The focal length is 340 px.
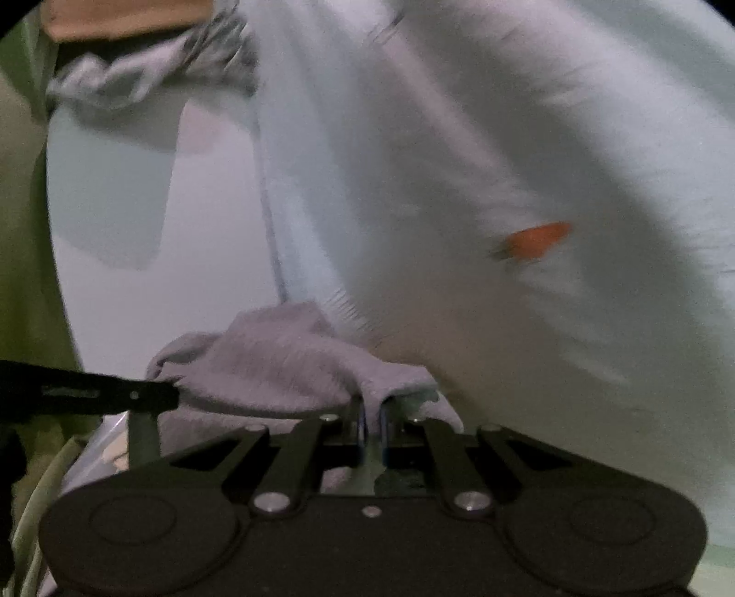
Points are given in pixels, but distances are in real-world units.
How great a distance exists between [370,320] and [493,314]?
19.4 cm

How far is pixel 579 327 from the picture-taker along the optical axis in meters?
0.25

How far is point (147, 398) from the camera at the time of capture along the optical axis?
18.4 cm

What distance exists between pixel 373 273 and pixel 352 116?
7.70 inches

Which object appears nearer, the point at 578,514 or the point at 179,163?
the point at 578,514

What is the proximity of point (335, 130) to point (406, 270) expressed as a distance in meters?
0.20

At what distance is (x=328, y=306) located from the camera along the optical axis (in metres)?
0.52

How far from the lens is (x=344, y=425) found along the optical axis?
9.8 centimetres

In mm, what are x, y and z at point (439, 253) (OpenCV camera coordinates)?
(63, -62, 330)

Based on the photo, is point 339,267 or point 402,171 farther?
point 339,267

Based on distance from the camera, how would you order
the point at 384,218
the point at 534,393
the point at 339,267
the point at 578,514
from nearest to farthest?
the point at 578,514 → the point at 534,393 → the point at 384,218 → the point at 339,267

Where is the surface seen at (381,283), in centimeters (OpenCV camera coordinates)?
(0.5, -4.0, 41.3)

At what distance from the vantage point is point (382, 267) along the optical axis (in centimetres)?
40.0

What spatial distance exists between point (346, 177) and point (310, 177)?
0.09 m

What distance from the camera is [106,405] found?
169 mm

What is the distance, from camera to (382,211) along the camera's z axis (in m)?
0.37

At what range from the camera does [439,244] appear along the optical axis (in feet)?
1.06

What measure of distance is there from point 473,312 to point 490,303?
0.082 feet

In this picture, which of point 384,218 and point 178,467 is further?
point 384,218

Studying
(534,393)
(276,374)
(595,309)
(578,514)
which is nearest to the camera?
(578,514)

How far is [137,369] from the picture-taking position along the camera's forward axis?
18.29 inches

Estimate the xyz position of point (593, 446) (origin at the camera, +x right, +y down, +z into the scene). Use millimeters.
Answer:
(218, 131, 270)

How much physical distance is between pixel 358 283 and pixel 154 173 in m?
0.41
